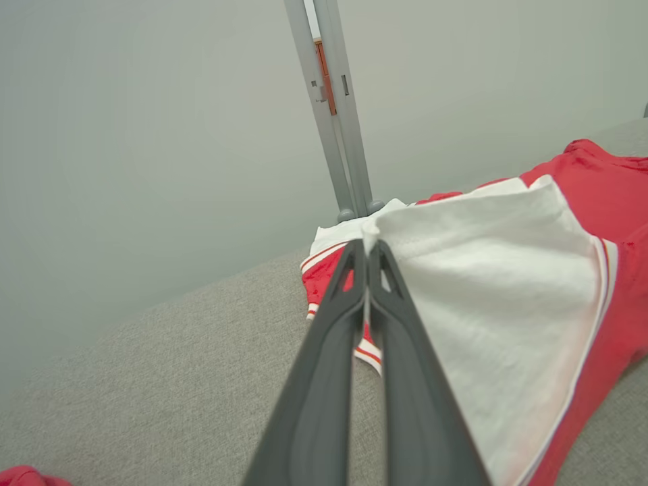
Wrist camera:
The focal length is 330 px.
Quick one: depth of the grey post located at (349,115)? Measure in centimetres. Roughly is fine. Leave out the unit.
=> 62
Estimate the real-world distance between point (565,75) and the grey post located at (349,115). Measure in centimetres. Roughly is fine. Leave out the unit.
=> 56
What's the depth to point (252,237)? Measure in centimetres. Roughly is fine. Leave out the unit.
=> 69
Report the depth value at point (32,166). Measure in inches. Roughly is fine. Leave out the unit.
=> 21
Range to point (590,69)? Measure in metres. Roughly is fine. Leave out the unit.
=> 0.73
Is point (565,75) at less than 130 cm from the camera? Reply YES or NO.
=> YES.
